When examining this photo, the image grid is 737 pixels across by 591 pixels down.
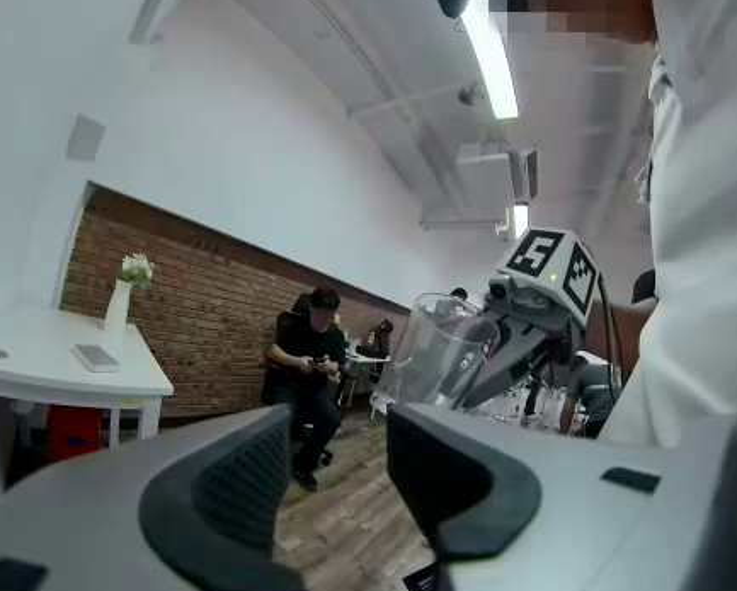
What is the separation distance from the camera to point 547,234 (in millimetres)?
244

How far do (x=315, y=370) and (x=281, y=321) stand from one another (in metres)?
0.488

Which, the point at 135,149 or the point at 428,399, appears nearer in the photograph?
the point at 428,399

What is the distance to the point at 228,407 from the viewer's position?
5.708 ft

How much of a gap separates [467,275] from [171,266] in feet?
14.156

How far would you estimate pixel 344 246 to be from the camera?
2355 mm

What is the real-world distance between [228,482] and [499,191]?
9.613 ft

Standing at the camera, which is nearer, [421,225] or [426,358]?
[426,358]

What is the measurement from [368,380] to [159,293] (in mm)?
2561

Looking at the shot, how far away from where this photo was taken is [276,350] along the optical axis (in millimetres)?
1601

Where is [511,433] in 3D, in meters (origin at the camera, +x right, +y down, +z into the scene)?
(0.050, 0.047, 0.078)

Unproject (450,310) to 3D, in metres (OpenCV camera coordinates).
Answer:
(0.061, 0.012, 0.191)

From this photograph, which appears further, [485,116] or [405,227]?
[405,227]

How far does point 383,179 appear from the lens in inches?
107.22

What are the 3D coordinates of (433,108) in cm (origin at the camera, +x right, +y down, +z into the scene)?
(65.2, -176.8, 209.9)

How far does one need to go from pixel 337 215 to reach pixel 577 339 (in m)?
2.185

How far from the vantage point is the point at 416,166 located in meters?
2.782

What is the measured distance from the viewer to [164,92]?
90.0 cm

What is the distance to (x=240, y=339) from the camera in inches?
69.17

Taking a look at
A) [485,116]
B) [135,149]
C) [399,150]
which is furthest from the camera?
[399,150]

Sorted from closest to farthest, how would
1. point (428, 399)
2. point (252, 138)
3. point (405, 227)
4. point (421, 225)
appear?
point (428, 399)
point (252, 138)
point (405, 227)
point (421, 225)

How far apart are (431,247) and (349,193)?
2.180 meters

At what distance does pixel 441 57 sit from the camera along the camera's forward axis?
4.974 ft
